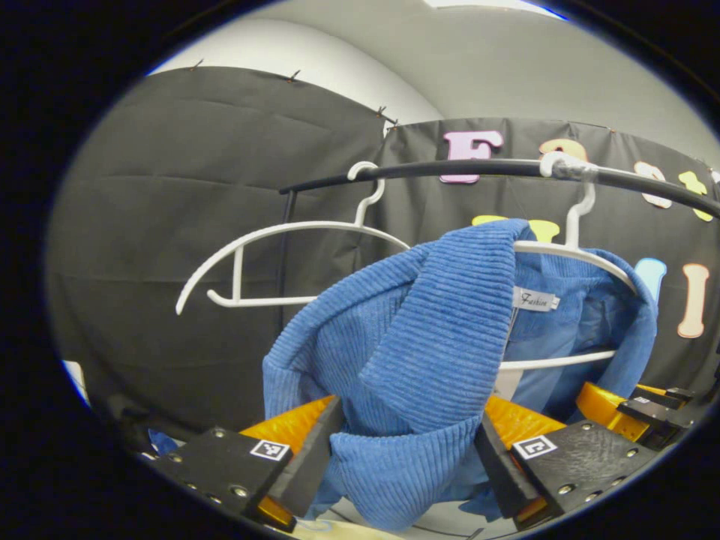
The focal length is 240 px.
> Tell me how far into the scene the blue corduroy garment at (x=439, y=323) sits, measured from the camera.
Its depth is about 98 mm.
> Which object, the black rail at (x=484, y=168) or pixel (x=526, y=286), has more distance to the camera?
The black rail at (x=484, y=168) lies farther out.
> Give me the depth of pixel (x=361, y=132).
Depth: 1118 mm.
